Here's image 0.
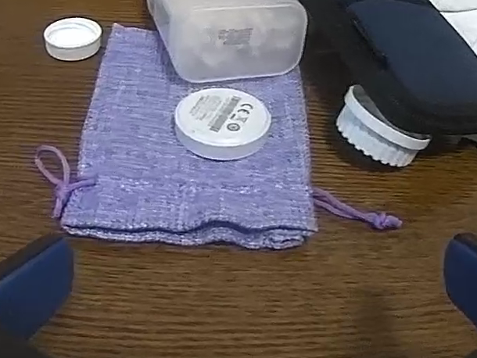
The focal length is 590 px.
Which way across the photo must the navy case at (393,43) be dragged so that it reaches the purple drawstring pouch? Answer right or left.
Left
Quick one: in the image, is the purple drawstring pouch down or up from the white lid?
Down
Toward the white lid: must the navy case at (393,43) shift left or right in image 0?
Left
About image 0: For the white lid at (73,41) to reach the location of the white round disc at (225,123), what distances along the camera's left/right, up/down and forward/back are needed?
Right: 3 inches / down: 2 inches / back: 2 inches
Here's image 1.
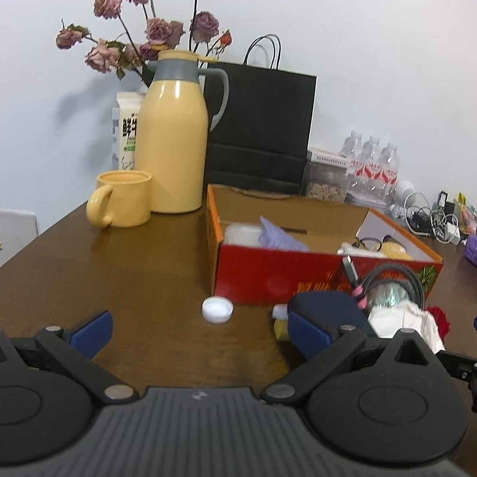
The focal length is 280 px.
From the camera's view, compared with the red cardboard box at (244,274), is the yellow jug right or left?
Left
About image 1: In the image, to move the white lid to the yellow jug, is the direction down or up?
Up
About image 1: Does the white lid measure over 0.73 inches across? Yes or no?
Yes
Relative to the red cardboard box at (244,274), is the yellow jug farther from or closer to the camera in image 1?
Farther
